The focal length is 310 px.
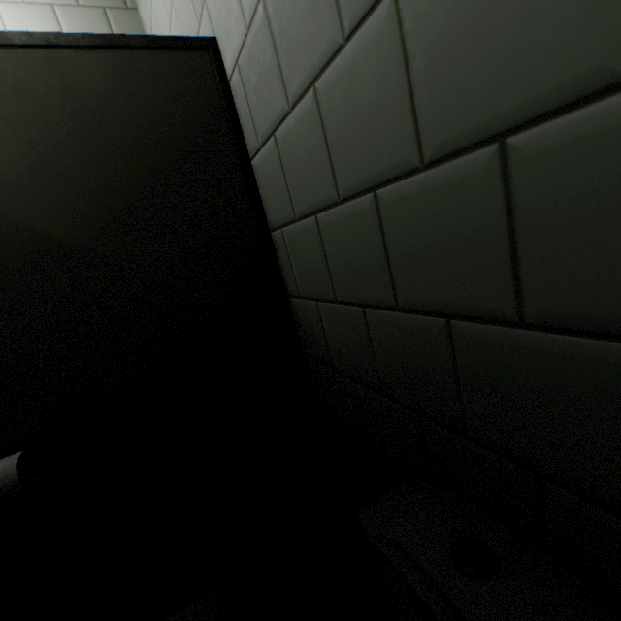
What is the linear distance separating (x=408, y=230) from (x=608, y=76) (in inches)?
11.8

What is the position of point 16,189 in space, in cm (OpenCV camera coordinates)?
(-77, -32, 81)

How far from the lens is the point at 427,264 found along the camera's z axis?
55 centimetres

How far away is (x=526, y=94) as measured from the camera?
35 centimetres

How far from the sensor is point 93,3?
1.77 metres

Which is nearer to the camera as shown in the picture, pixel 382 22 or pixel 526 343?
pixel 526 343

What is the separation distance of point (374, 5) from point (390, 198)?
283mm

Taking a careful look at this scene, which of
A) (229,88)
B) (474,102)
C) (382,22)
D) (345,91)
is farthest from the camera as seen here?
(229,88)

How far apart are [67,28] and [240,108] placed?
5.24 feet

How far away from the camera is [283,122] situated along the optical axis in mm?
819

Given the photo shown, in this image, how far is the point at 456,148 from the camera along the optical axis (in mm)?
436

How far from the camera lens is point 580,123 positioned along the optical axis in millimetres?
315

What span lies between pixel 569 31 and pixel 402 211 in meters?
0.29

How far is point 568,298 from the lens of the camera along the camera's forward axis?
38 centimetres

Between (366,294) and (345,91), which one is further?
(366,294)

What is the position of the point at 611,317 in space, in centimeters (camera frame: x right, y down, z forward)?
(33, 1, 34)

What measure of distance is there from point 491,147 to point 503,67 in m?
0.08

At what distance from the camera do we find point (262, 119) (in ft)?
3.01

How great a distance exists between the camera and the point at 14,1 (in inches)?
64.0

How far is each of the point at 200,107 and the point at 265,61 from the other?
0.30 m

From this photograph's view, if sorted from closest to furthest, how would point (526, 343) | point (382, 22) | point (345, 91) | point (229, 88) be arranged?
point (526, 343) < point (382, 22) < point (345, 91) < point (229, 88)

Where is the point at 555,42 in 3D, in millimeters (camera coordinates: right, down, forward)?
(246, -270, 312)

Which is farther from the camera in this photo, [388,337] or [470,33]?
[388,337]
